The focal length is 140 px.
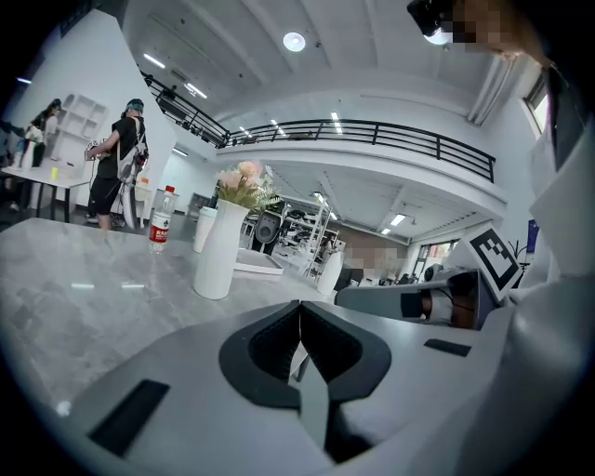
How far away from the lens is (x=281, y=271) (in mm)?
644

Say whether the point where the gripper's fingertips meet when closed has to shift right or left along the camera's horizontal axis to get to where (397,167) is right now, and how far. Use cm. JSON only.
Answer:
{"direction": "right", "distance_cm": 164.7}

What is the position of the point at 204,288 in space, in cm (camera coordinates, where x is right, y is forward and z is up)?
(-22.1, 28.2, -12.6)

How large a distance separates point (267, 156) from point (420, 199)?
12.732 feet

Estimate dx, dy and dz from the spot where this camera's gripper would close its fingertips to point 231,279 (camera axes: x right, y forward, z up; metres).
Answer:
(-0.182, 0.224, -0.061)

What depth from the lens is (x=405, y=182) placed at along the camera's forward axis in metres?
1.979

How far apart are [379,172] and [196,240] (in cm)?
261.4

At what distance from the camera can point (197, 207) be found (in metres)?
5.250

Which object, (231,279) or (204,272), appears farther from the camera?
(231,279)

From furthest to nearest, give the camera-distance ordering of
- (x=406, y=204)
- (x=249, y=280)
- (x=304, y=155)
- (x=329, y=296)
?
(x=406, y=204) > (x=304, y=155) > (x=329, y=296) > (x=249, y=280)

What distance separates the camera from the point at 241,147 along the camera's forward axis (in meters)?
3.587

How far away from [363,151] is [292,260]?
2472 millimetres

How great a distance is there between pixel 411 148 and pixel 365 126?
111.6cm

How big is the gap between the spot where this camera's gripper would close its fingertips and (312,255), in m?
3.012

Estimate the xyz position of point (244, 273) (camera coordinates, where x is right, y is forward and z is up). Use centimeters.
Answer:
(-20.8, 50.9, -14.8)

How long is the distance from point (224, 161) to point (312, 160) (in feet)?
11.023

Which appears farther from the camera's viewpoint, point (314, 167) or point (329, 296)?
point (314, 167)

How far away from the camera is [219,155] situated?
424.2 centimetres

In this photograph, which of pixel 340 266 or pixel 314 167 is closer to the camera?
pixel 340 266

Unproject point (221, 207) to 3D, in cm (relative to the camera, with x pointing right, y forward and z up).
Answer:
(-17.0, 28.7, 6.1)

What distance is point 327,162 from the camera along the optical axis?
247.9cm

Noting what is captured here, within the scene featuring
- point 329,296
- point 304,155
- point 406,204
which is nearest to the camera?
point 329,296

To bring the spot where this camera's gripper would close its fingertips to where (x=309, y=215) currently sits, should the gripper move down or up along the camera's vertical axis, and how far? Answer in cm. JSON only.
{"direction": "up", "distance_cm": 45.7}

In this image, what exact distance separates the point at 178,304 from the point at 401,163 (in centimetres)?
292.5

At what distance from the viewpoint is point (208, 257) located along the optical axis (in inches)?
11.11

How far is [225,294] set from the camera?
320 mm

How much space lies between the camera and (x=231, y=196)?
0.914 ft
